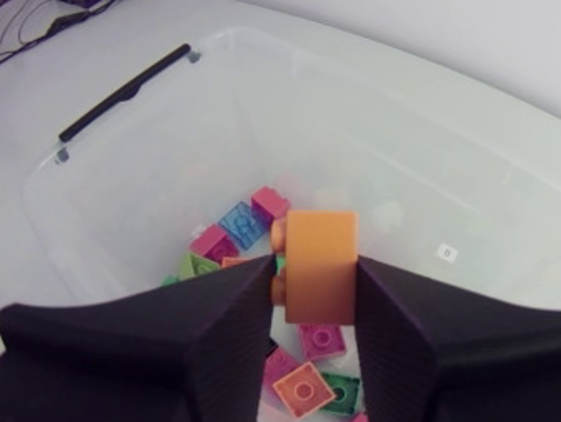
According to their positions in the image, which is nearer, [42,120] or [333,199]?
[333,199]

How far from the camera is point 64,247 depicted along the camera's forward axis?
16.4cm

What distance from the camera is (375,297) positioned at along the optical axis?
77 mm

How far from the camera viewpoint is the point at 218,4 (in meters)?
0.62

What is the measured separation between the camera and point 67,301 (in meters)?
0.34

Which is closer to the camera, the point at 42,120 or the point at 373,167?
the point at 373,167

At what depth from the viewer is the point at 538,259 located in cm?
17.5

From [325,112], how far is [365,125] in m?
0.03

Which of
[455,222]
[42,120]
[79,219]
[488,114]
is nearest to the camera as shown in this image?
[455,222]

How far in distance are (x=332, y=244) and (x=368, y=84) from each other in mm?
130

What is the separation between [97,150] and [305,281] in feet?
0.58

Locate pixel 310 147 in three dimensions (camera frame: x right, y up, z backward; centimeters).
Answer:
(2.1, 4.5, -26.6)

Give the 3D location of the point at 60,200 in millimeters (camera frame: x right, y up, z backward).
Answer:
(-137, 2, -208)

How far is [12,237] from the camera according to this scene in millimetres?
388

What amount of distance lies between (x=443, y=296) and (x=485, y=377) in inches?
0.95

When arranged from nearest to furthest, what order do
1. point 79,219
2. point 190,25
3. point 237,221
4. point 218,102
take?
point 79,219
point 218,102
point 237,221
point 190,25

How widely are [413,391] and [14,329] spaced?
2.30 inches

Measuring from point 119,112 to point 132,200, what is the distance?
7.0cm

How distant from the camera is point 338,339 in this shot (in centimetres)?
27.8

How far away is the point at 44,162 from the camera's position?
19.7 centimetres

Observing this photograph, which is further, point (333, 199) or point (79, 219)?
point (333, 199)

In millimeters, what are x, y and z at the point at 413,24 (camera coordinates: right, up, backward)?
(183, 258, -458)

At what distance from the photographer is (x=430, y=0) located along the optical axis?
0.41 metres
